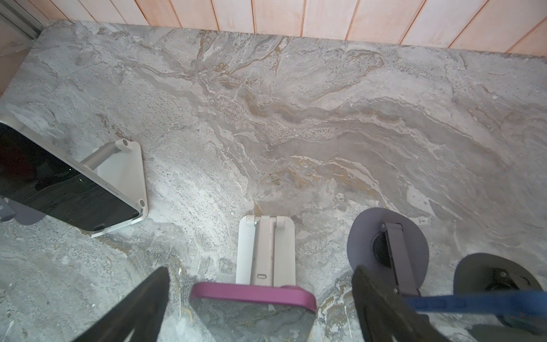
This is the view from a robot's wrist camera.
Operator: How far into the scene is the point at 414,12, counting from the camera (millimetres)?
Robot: 250
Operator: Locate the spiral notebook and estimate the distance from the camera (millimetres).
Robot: Not in view.
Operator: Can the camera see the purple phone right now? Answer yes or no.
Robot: Yes.
